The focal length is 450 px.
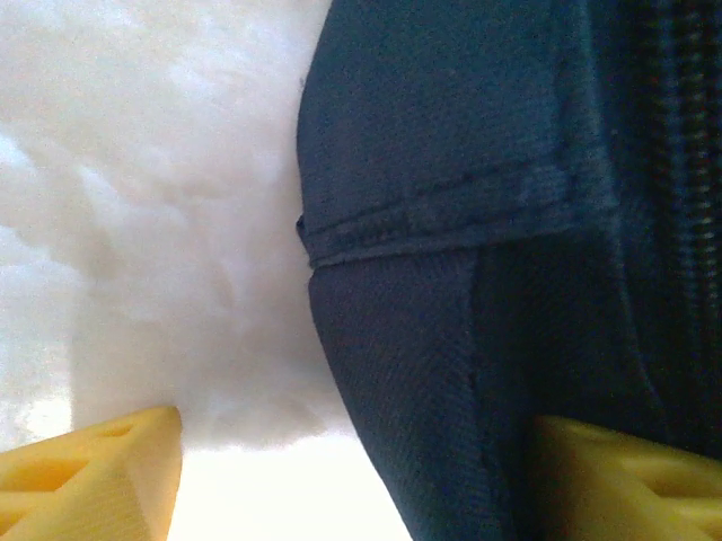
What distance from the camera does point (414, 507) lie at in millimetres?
73

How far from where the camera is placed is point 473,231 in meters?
0.060

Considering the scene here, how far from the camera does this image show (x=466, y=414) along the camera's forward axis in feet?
0.212

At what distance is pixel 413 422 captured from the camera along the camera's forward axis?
6.8 centimetres

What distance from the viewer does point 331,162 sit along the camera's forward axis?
0.077 m

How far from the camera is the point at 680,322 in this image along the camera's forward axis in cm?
6.4

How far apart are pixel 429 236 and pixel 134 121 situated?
60 millimetres

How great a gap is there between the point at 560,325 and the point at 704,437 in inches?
1.07

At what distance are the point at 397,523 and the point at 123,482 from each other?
0.222 ft

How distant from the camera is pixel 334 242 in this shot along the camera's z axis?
7.8 centimetres

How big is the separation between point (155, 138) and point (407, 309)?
2.28 inches

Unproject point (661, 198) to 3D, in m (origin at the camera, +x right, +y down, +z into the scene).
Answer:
(0.043, -0.010, 0.061)

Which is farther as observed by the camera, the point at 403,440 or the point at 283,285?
the point at 283,285

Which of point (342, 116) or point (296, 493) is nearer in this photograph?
point (342, 116)

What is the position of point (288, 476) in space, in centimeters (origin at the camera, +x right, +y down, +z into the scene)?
(-1.5, 4.6, 10.0)

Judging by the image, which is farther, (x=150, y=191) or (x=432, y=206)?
(x=150, y=191)

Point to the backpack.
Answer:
[474, 225]

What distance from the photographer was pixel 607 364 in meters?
0.073
